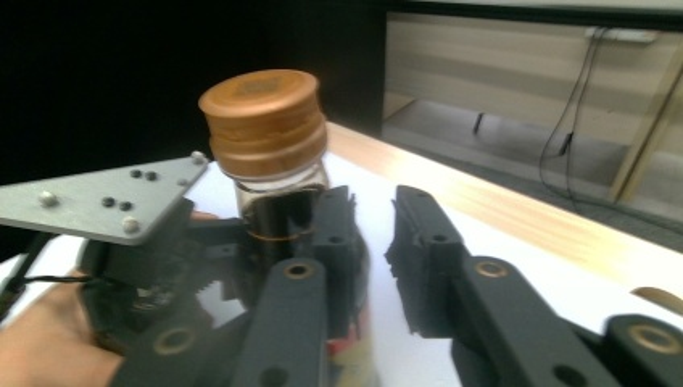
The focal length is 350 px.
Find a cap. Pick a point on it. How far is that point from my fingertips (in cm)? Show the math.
Where the fingertips would meet: pixel (368, 213), depth ≈ 11.2 cm
Cap: pixel (260, 107), depth ≈ 10.5 cm
Ahead = object depth − fingertip depth = 10.5 − 11.2 = -0.7 cm
Right of the fingertips ≈ -3.3 cm
Down from the fingertips ≈ -3.2 cm
Distance = √(ahead² + right² + down²) = √((-0.7)² + (-3.3)² + (-3.2)²) = 4.6 cm
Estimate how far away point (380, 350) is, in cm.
28.6
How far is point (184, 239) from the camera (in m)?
0.188
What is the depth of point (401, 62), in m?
1.588
